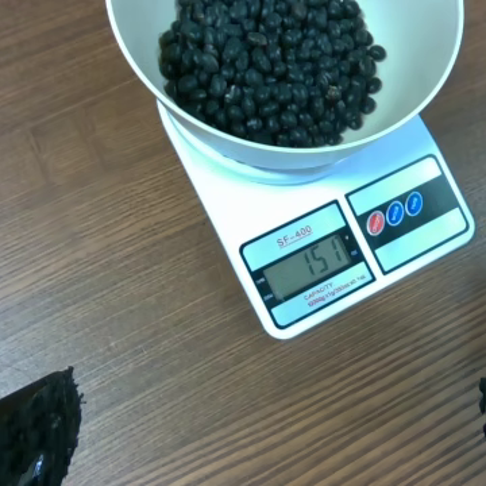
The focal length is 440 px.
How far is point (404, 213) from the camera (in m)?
0.277
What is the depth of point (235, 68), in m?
0.236
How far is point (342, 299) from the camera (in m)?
0.265
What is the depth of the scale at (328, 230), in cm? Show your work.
True span ≈ 15.0 cm
Edges: (215, 225), (421, 122)
Span in the image = √((421 - 215)² + (225 - 122)²) = 230 px
Depth = focal length · true span / span in the image = 440 · 15.0 / 230 = 28.7 cm
